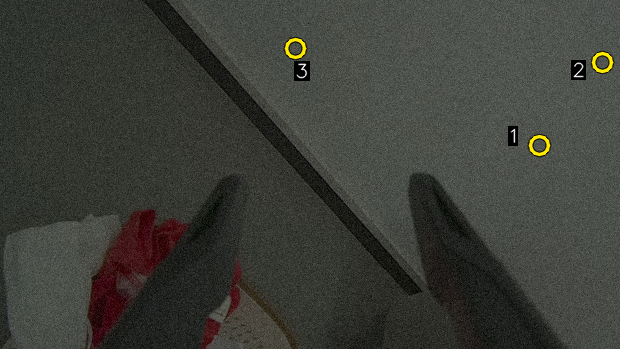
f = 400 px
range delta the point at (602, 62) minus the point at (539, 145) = -11.4 centimeters
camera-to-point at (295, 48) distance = 72.8 centimeters
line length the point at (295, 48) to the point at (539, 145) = 48.6 centimeters
